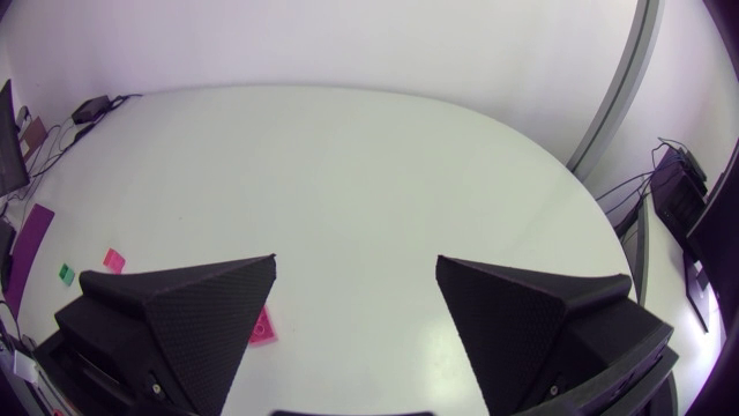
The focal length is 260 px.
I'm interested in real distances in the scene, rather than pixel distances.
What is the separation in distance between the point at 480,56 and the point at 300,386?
76.5cm

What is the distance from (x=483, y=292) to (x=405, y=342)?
24.1cm

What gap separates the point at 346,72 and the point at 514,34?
46.6 cm

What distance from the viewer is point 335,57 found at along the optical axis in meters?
0.620

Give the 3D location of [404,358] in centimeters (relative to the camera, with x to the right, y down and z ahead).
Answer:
(5.1, 18.8, 25.7)

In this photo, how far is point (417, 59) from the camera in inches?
23.77

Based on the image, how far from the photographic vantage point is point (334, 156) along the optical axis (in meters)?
0.479

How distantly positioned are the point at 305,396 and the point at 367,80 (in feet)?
2.279

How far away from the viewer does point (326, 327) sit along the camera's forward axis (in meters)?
0.279

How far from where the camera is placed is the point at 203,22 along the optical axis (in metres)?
0.525

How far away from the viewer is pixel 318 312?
29.1cm

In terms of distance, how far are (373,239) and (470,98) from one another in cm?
54.0

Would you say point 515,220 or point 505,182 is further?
point 505,182

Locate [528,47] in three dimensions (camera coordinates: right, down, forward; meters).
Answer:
(0.449, -0.391, 0.514)

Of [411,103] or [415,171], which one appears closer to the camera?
[415,171]

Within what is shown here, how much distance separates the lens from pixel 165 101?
641 millimetres

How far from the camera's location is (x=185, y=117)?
1.865 feet

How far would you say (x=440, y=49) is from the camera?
573 mm

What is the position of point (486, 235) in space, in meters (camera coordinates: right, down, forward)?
(0.201, 0.064, 0.380)

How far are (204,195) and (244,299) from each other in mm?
389

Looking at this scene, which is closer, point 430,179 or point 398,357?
point 398,357

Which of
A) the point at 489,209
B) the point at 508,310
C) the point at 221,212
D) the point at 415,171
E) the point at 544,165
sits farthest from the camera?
the point at 544,165

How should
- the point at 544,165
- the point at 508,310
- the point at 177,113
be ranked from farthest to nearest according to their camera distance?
the point at 177,113
the point at 544,165
the point at 508,310
